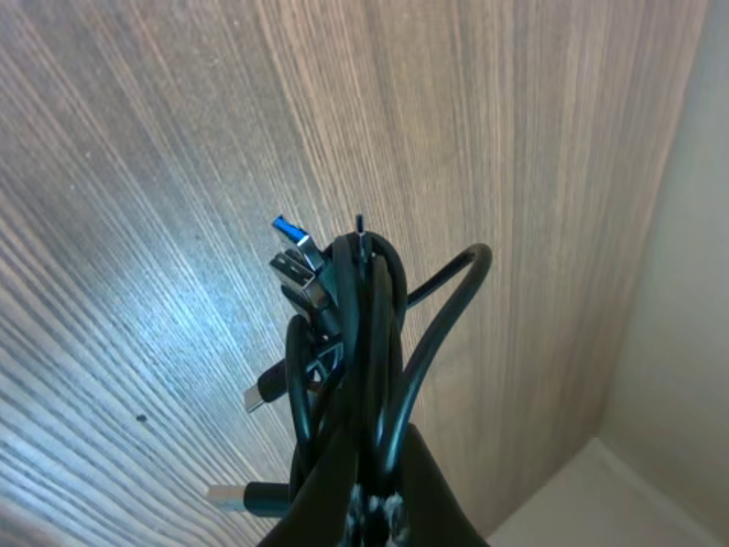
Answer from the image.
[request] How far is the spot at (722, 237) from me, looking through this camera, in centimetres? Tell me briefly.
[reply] In this image, the depth of the spot at (722, 237) is roughly 50.4 cm.
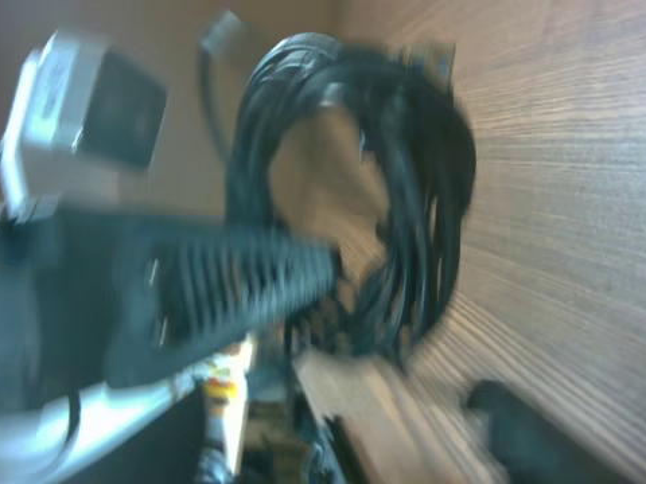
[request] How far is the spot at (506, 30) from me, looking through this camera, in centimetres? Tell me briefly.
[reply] In this image, the depth of the spot at (506, 30) is roughly 30.7 cm.
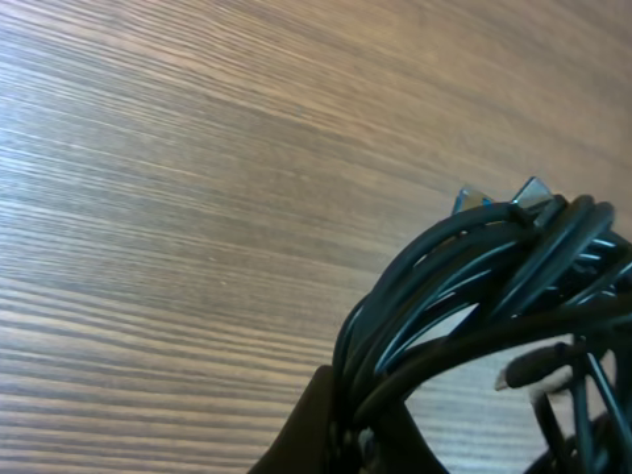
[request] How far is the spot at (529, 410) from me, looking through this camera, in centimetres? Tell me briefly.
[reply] In this image, the depth of the spot at (529, 410) is roughly 30.5 cm.
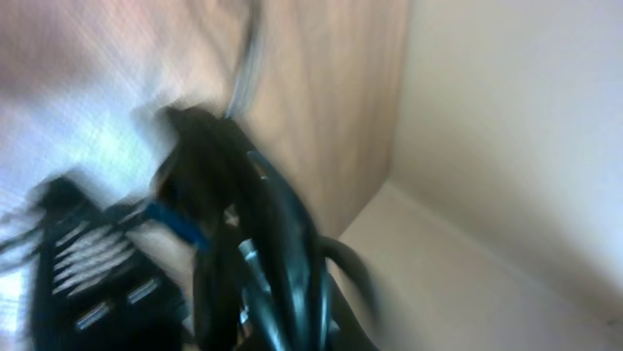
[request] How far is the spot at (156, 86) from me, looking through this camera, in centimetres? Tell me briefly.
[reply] In this image, the depth of the spot at (156, 86) is roughly 25.3 cm.
